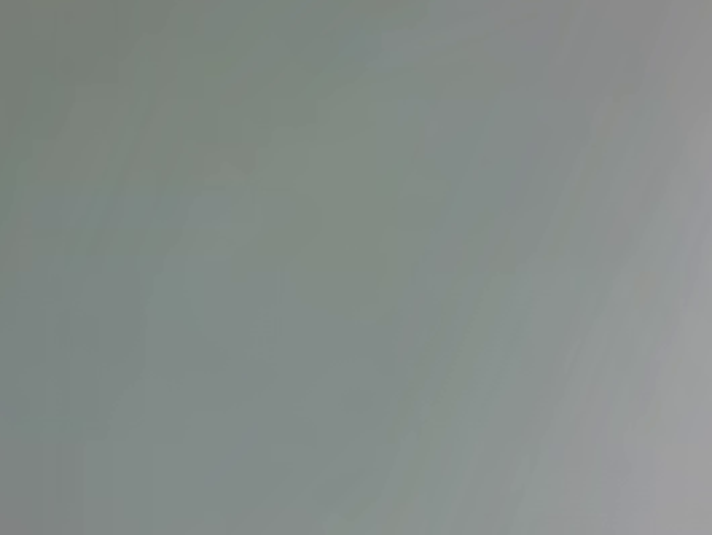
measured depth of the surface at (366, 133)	18 in
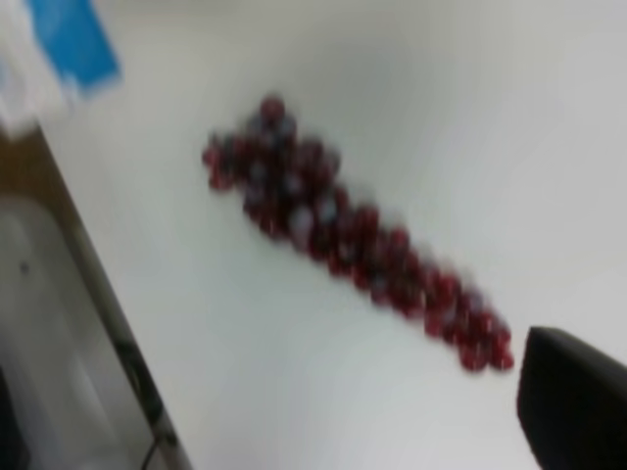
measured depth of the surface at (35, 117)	19 in
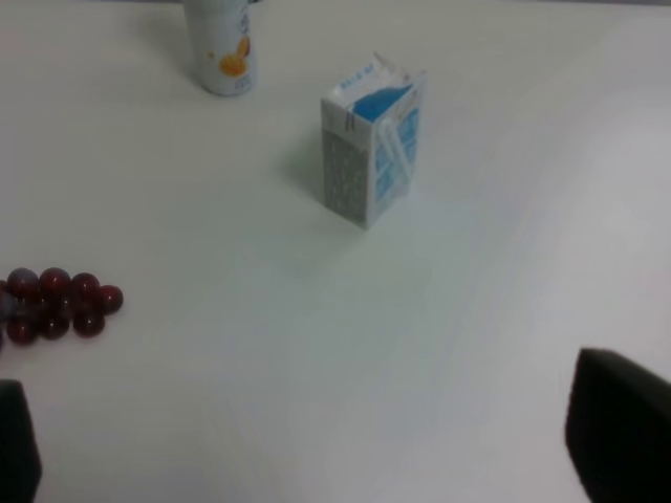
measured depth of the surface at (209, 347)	16 in
